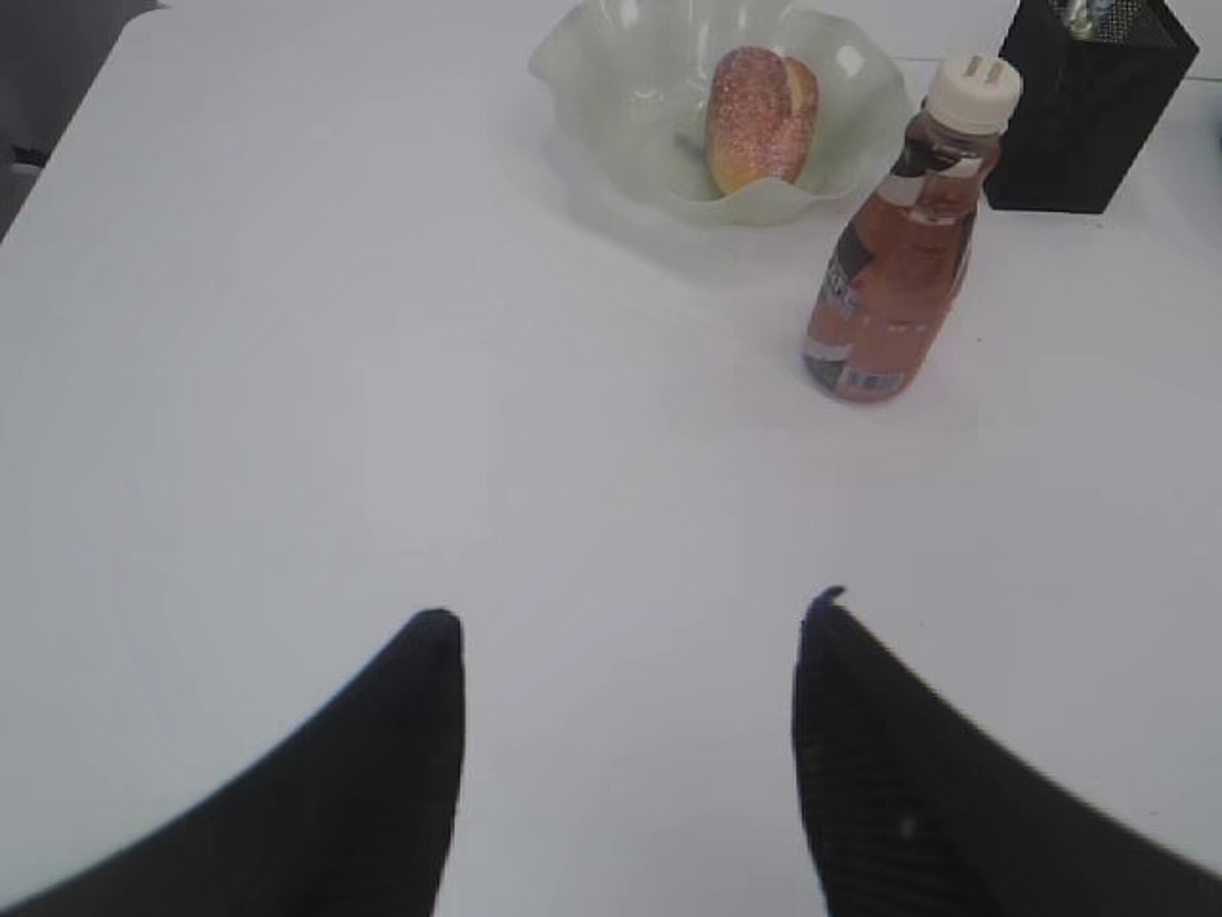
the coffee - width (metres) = 0.047
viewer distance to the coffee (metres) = 0.392
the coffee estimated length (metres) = 0.163
